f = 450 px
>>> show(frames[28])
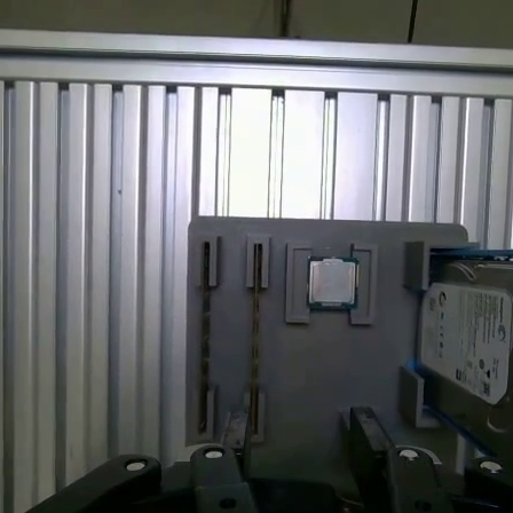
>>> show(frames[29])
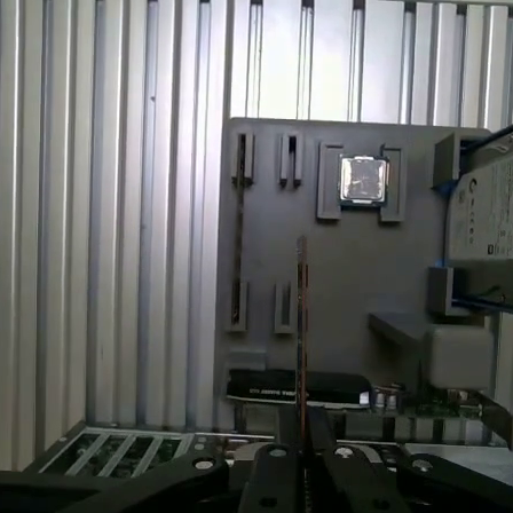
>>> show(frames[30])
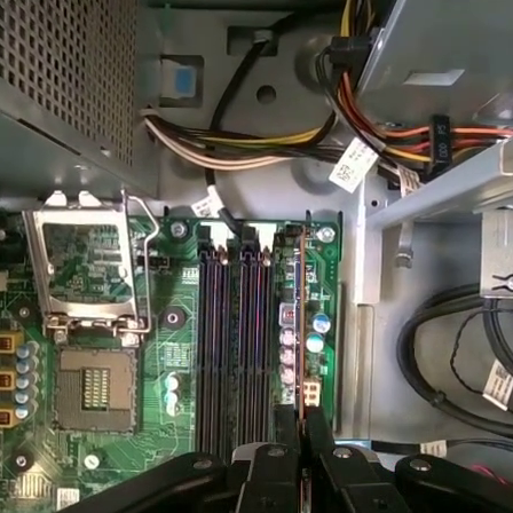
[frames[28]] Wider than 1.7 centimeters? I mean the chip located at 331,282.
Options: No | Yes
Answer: Yes
